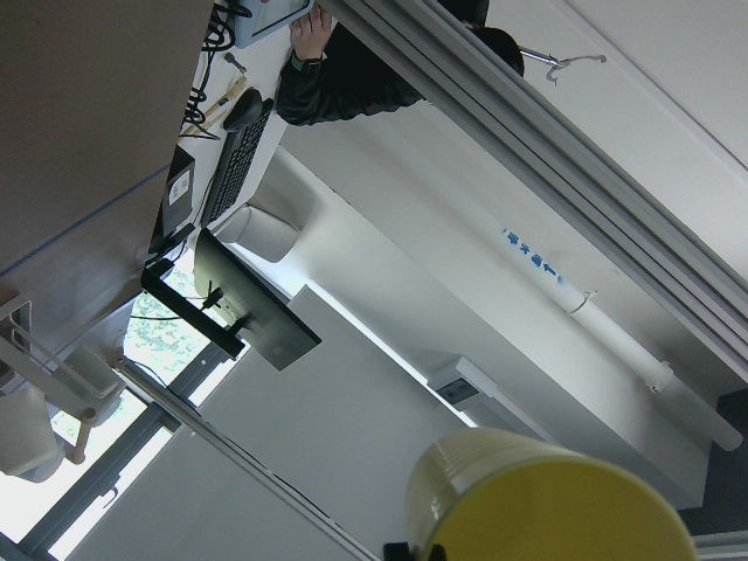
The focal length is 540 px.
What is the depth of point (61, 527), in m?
2.270
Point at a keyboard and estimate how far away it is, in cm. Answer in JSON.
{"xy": [240, 146], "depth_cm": 127.3}
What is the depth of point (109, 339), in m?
1.173
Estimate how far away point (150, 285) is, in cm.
122.0
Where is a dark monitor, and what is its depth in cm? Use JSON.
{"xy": [261, 318], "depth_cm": 116.5}
